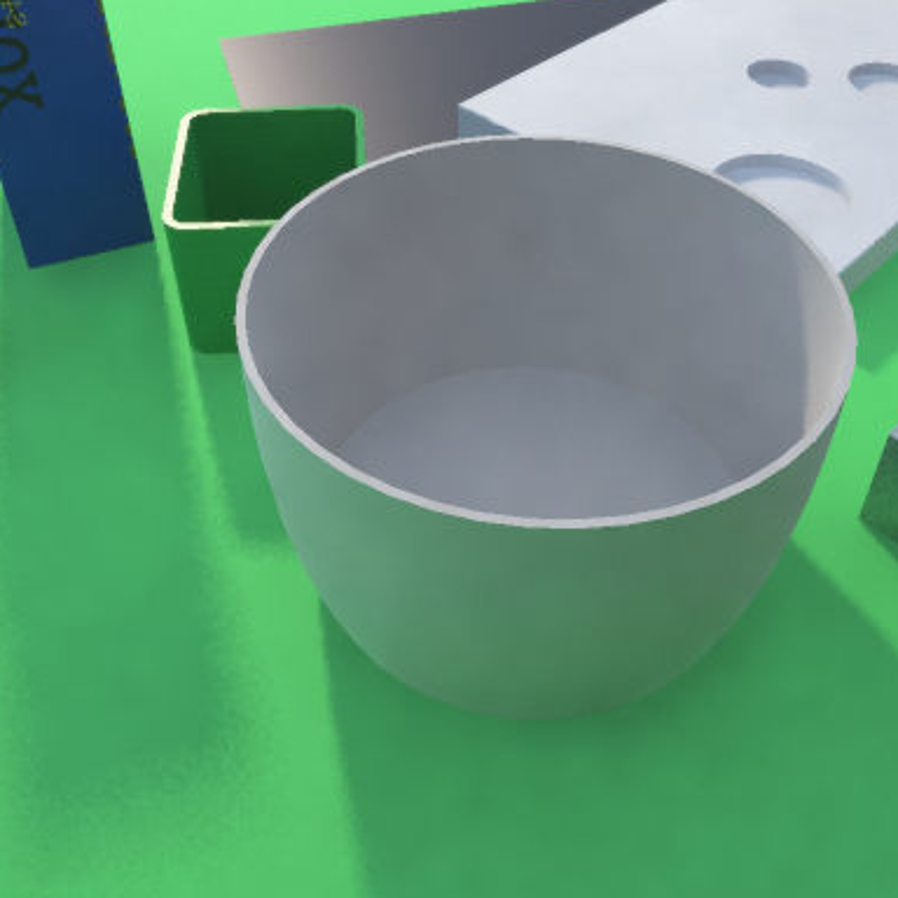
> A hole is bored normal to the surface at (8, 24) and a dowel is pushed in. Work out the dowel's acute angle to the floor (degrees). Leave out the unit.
0
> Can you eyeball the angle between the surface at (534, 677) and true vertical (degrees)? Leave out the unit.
9
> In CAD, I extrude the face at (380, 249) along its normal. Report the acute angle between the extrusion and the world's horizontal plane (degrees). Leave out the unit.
3
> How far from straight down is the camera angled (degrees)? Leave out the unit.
43
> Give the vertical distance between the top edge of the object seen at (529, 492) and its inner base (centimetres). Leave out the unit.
7
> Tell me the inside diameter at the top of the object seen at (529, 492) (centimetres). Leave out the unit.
12
